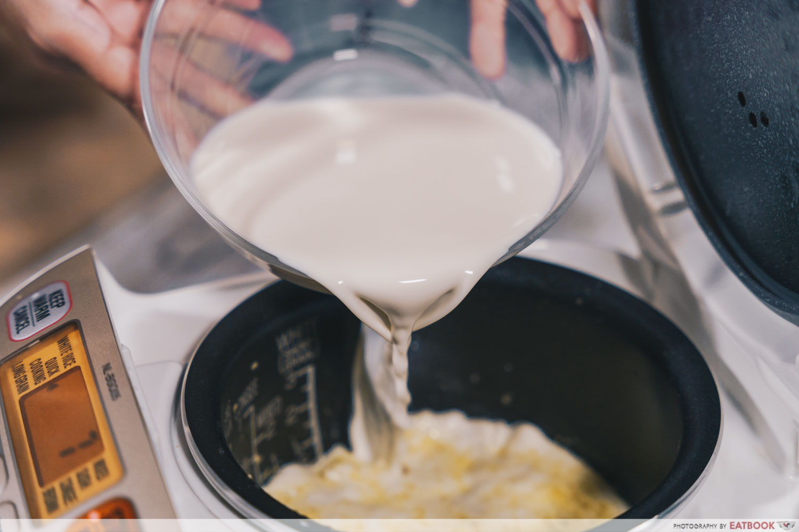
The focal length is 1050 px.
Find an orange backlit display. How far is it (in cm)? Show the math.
Location: (60, 426)
Endpoints: (57, 478), (64, 373)
Size in pixels = sqrt((64 - 57)^2 + (478 - 373)^2) = 105 px
Real size: about 3.9 cm
Distance from the camera = focal length * real size / size in pixels = 1050 * 3.9 / 105 = 39.0 cm
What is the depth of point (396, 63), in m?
0.506
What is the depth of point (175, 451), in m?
0.408
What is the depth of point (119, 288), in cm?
47.0
